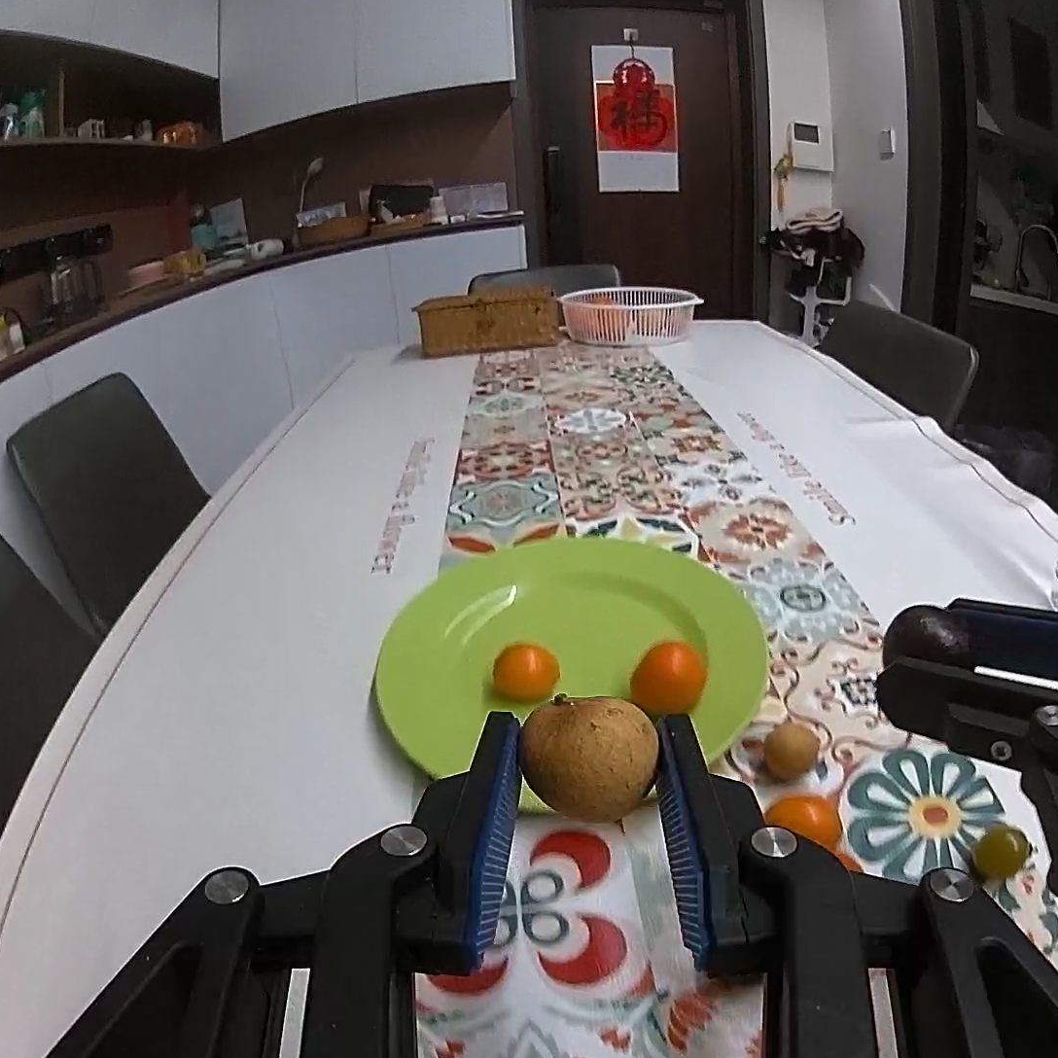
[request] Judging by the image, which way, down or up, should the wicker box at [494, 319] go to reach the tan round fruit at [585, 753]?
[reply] down
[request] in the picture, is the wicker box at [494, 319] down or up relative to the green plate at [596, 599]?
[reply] up
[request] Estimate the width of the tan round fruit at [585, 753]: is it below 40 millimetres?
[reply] yes
